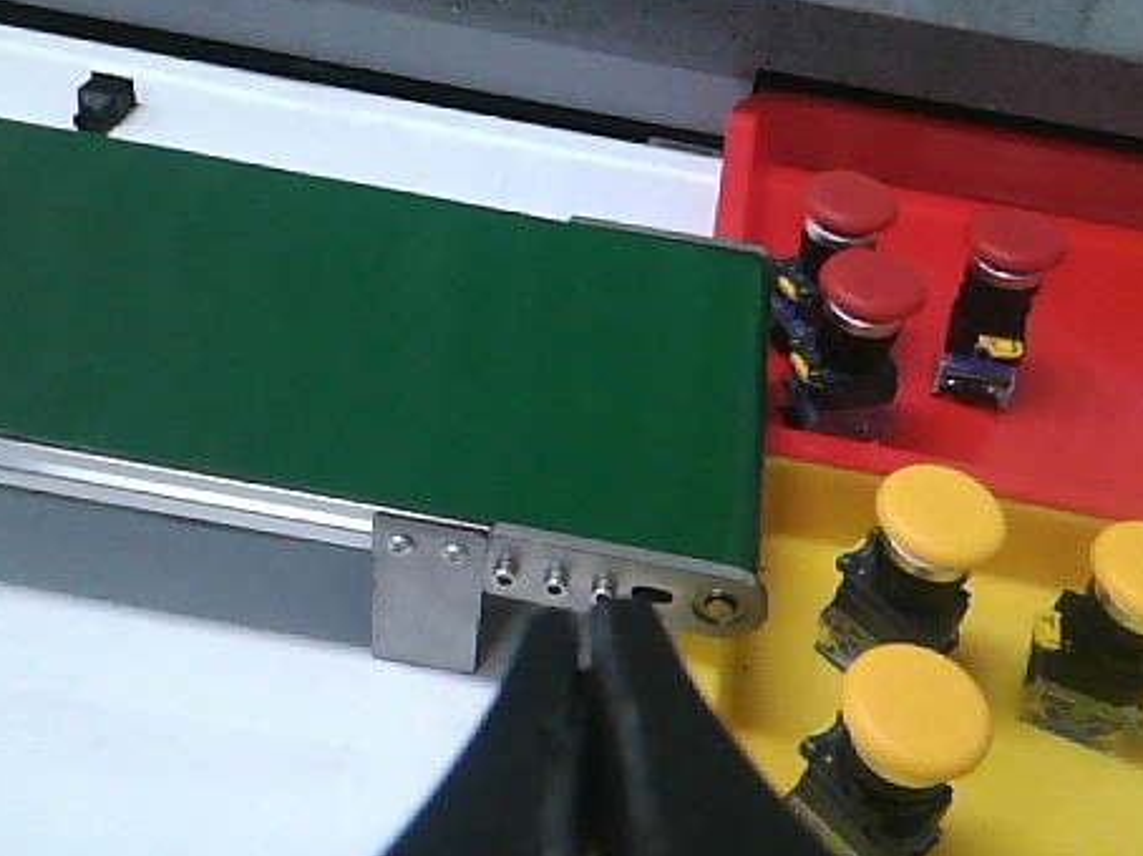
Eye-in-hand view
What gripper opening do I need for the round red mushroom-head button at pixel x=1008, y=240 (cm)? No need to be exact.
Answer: 4 cm
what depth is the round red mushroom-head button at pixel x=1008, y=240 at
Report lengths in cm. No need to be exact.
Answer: 47 cm
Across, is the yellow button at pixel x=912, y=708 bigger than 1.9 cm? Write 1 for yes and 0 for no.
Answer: 1
